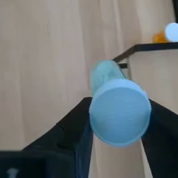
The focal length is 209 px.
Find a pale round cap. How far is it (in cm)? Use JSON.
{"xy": [119, 113], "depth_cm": 8.5}
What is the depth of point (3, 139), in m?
0.404
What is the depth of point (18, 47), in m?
0.434
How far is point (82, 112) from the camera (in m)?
0.084
